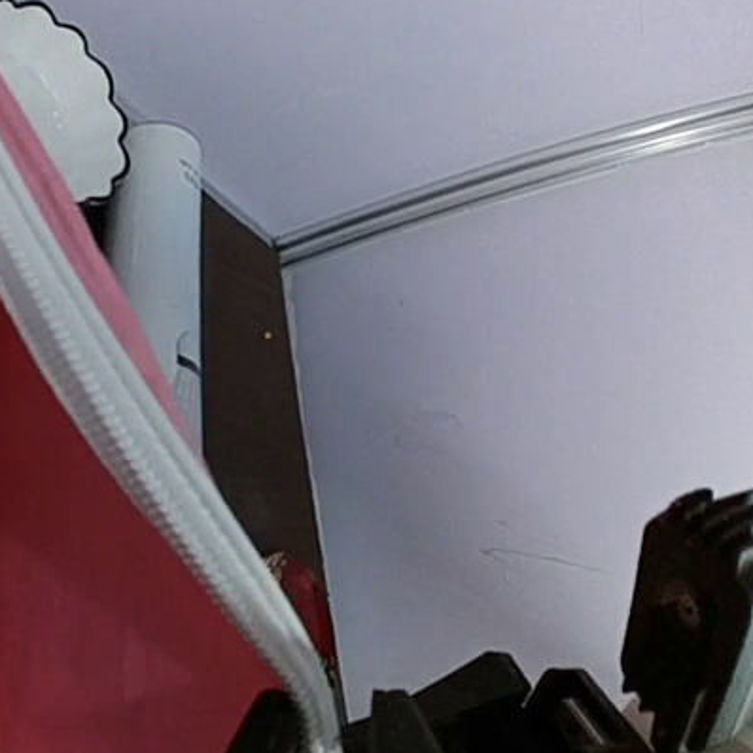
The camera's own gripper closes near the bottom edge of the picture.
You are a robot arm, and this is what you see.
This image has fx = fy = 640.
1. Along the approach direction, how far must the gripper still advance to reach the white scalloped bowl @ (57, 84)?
0.341 meters
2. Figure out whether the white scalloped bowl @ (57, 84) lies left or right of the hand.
left
